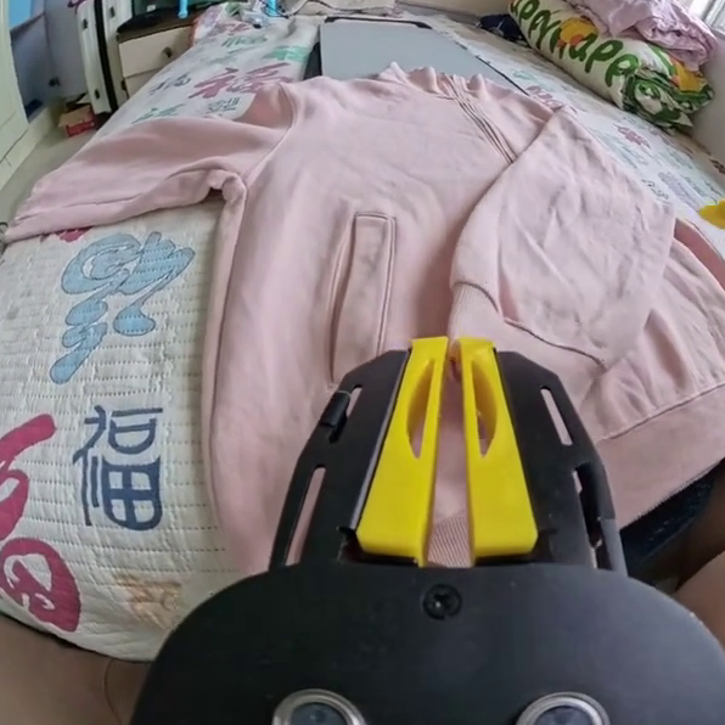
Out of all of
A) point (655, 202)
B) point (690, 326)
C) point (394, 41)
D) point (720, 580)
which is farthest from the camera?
point (394, 41)

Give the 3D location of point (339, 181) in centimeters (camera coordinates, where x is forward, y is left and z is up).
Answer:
(34.5, 3.2, 19.2)

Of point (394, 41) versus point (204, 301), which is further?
point (394, 41)

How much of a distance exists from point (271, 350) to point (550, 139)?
0.56 metres

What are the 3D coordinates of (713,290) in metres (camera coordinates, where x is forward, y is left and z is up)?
(0.294, -0.471, 0.094)

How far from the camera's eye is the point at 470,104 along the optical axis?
490 millimetres

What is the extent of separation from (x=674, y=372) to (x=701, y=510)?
0.15 m

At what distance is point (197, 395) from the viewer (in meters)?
0.26

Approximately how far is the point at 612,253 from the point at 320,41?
1.03 meters

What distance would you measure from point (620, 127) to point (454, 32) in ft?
3.10

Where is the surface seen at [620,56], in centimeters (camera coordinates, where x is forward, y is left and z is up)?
(68.9, -87.2, 115.2)

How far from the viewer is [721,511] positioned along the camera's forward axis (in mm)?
219

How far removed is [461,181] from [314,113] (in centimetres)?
24.9

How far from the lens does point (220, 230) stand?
33.2 cm

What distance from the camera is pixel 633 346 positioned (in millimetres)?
263

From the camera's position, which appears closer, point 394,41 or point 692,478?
point 692,478

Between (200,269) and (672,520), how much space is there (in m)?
0.51

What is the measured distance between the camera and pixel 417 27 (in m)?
1.02

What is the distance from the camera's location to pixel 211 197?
37.6 cm

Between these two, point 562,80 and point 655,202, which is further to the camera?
point 562,80

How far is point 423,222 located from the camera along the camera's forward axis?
0.32 m

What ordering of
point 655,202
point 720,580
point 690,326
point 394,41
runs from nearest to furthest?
point 720,580, point 690,326, point 655,202, point 394,41

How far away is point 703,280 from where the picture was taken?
0.993 ft
